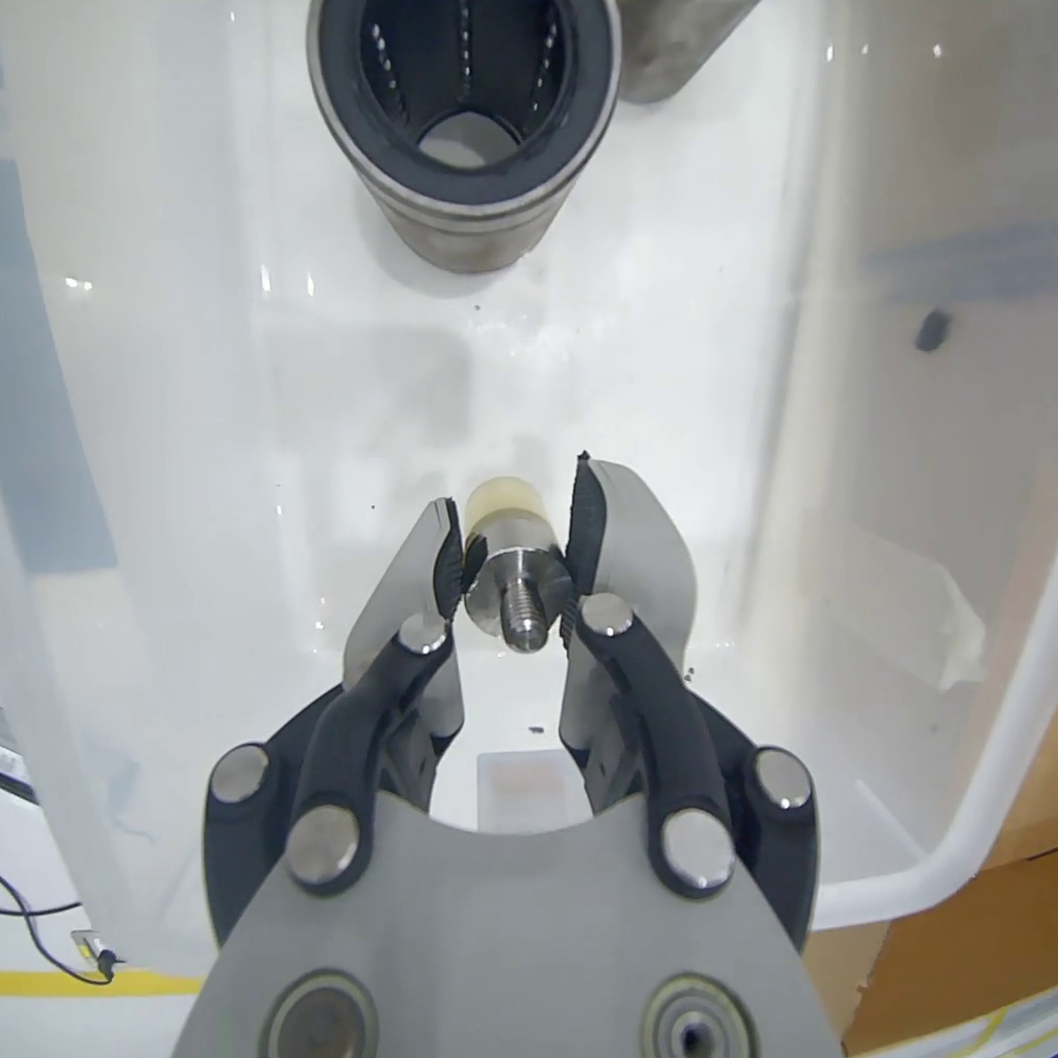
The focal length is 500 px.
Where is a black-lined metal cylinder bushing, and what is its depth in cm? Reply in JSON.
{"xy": [464, 95], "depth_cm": 12.2}
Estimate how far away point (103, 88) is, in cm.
9.1
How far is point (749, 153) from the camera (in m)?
0.148
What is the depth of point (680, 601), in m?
0.101
